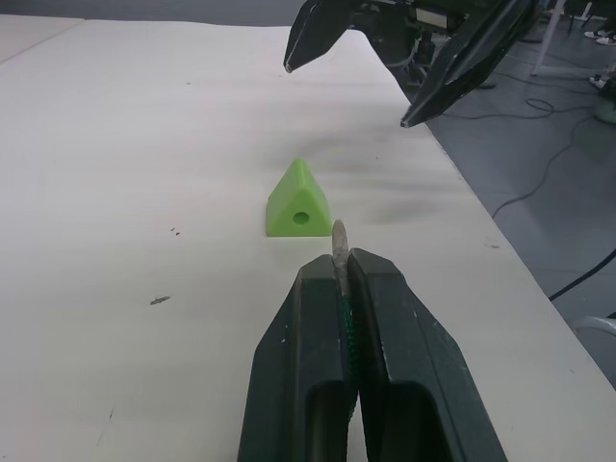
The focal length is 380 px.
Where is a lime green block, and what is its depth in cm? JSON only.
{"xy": [298, 211], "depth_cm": 18.0}
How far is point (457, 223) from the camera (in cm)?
20.5
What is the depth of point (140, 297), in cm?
15.3
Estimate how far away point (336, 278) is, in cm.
8.1
